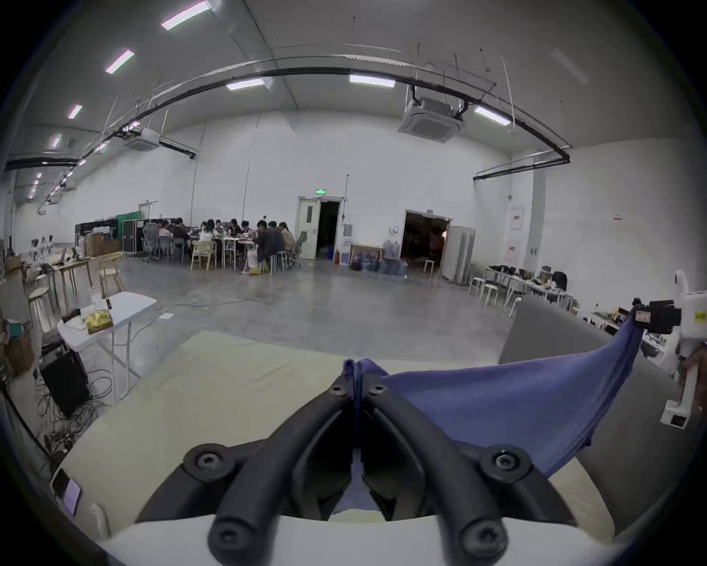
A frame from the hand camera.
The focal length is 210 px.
The distance from the camera to the point at [433, 239] minus the distance to the point at [302, 399] comes out to 6.4 m.
The estimated depth of the point at [197, 210] from the camera is 6.2 m.
The depth at the point at [517, 213] is 5.9 m.
In camera coordinates, the point at [247, 314] has a depth of 2.5 m.
Between the point at [274, 346] and the point at [169, 273], the one lying at greater depth is the point at [169, 273].
Going straight from the point at [433, 239] to the point at [247, 314] covers 6.7 m.
